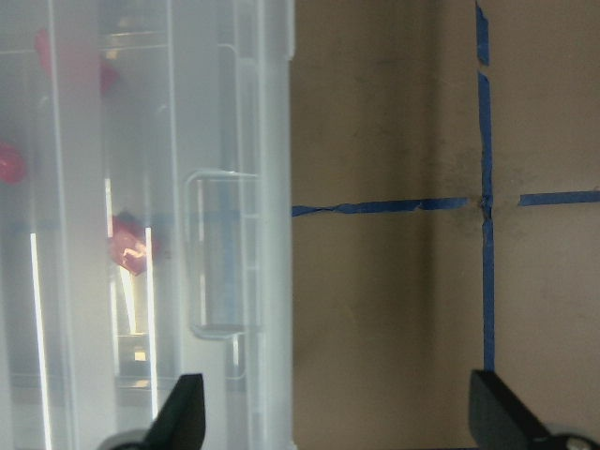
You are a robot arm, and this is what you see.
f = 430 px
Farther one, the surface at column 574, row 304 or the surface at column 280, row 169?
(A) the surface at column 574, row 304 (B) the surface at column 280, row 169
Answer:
A
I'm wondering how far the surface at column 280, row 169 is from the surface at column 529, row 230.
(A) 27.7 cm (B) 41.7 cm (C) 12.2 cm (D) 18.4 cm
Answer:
A
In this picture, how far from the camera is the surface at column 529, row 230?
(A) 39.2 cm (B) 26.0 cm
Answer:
A
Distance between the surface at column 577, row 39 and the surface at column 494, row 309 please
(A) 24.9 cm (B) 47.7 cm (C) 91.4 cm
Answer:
A
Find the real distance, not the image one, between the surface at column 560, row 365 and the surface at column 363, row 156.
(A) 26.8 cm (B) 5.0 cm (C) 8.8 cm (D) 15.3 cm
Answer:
A
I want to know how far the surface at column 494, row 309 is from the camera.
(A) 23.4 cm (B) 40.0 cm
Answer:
B
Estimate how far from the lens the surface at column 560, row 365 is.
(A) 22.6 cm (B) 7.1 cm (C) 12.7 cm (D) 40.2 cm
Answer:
D
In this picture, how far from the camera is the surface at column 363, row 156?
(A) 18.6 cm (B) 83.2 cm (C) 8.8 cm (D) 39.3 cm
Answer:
D
